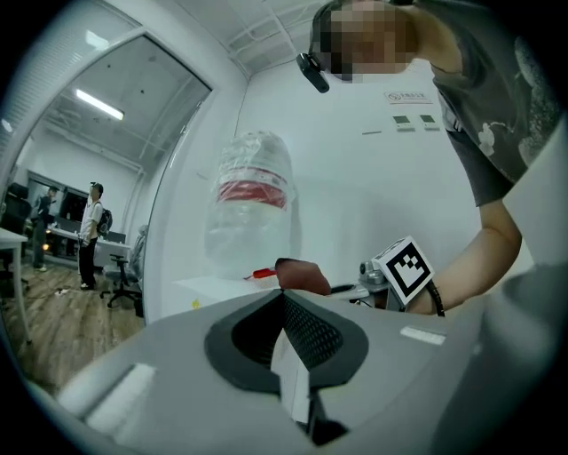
(1) Identify the one closer to the camera: pixel (293, 107) or pixel (402, 204).
[A] pixel (402, 204) [B] pixel (293, 107)
Solution: A
(2) Depth comparison between pixel (293, 313) and pixel (333, 272): which is farther?
[A] pixel (293, 313) [B] pixel (333, 272)
Solution: B
(3) Need to know if pixel (355, 238) is further from the camera than pixel (311, 339).
[A] Yes [B] No
Solution: A
(4) What's the distance from my viewpoint to pixel (395, 257)?
[A] 25.2 cm [B] 45.1 cm [C] 14.1 cm
Solution: C
(5) In the actual world, pixel (311, 339) is how far from pixel (293, 107)?
[A] 356.9 cm [B] 98.8 cm [C] 187.7 cm [D] 51.9 cm
Solution: B
(6) Using depth, how far is pixel (402, 204) from pixel (333, 272)?
[A] 65.4 cm [B] 135.8 cm [C] 15.2 cm [D] 31.5 cm
Solution: D
(7) Measure the straight-line distance from pixel (395, 257) to pixel (355, 238).
[A] 5.4 cm [B] 9.2 cm [C] 26.8 cm [D] 15.7 cm
Solution: C
